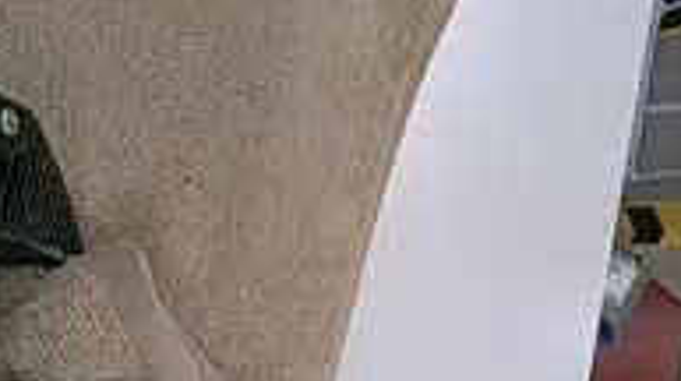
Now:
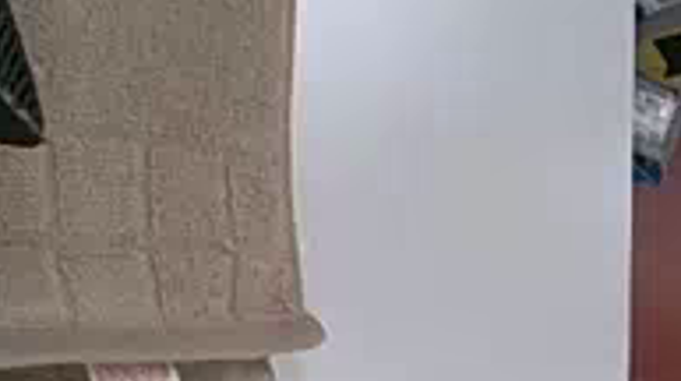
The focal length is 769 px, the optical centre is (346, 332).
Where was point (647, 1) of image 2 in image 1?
[629, 174]
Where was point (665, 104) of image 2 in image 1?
[626, 270]
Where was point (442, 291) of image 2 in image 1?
out of view
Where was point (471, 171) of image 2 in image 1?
out of view
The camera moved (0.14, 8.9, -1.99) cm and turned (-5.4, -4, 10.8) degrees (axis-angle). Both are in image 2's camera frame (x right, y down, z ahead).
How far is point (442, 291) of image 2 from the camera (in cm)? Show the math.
Match in image 1: out of view, so can't triangulate
Depth ≈ 34.4 cm
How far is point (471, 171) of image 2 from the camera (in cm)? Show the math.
Match in image 1: out of view, so can't triangulate
Depth ≈ 35.6 cm
